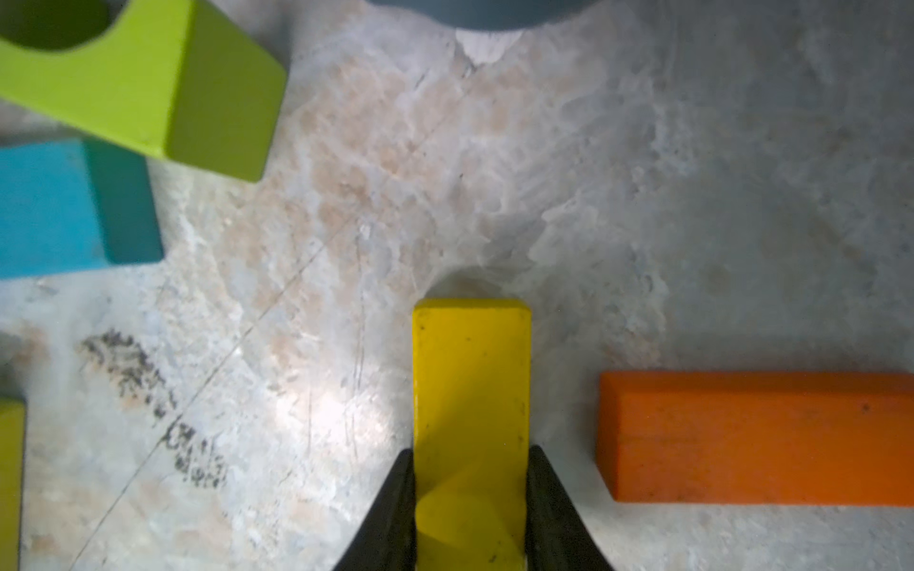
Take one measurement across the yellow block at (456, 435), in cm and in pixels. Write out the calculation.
Physical span ~ 2.8 cm
Endpoints: (414, 435), (528, 435)
Span in the image = 528 - 414 = 114 px
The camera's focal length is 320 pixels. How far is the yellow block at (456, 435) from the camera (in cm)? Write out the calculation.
Distance = focal length * physical span / span in the image = 320 * 2.8 / 114 = 7.9 cm
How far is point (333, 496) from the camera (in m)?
0.100
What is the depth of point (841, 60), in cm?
8.4
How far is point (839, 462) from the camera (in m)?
0.082
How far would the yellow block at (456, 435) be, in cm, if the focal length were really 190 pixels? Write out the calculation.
Distance = focal length * physical span / span in the image = 190 * 2.8 / 114 = 4.7 cm
